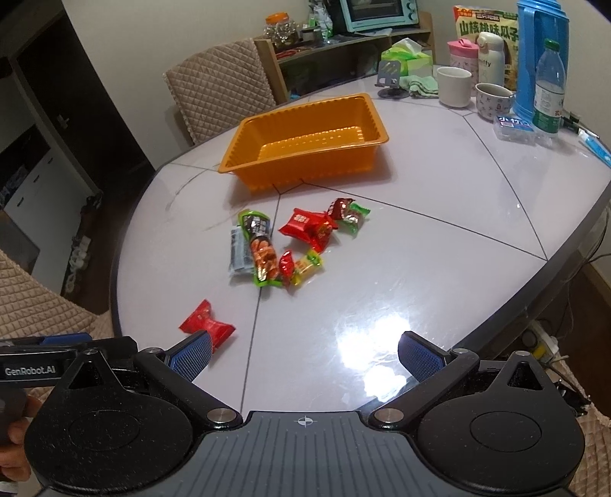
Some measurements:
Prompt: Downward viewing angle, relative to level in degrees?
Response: 48

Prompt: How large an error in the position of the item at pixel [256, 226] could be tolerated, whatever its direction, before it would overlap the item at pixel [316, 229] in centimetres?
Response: 1.3

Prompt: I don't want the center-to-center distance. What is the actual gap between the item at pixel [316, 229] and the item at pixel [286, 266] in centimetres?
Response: 3.1

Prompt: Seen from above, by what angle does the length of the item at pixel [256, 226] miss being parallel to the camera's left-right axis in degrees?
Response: 78

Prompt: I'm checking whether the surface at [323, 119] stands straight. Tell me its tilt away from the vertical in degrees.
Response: 14

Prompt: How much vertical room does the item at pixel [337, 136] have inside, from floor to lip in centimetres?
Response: 6.7

